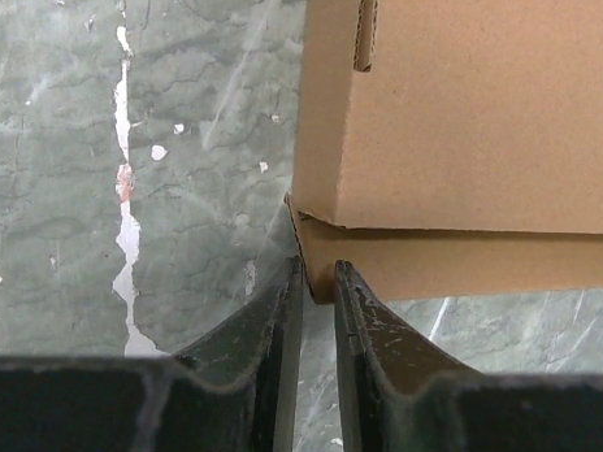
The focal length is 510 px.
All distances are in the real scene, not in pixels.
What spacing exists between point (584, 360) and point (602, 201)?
100 mm

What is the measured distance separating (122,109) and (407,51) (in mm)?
77

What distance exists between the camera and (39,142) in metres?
0.13

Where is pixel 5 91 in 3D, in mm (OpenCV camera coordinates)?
(-72, -33, 126)

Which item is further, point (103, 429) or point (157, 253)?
point (157, 253)

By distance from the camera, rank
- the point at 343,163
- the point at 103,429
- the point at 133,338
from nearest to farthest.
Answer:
the point at 103,429
the point at 343,163
the point at 133,338

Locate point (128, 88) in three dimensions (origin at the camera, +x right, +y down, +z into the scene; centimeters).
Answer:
(-4.6, -3.7, 13.6)

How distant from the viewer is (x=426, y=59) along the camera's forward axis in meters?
0.13

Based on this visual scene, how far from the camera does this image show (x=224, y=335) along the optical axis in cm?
9.3

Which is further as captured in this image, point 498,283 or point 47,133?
point 498,283

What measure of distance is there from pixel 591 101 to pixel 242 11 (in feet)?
0.37

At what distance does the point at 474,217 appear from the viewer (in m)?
0.15

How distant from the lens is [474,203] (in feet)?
0.49

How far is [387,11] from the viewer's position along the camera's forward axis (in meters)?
0.12

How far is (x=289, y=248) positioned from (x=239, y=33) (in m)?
0.07

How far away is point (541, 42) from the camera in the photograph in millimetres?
145

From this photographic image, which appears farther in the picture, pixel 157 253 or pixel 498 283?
pixel 498 283

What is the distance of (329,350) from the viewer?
17.8cm

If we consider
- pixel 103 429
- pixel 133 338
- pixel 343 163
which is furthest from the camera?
pixel 133 338

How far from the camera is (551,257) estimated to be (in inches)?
7.38

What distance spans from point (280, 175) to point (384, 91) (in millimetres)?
44

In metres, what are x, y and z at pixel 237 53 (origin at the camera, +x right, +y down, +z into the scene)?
(-0.018, -0.050, 0.145)
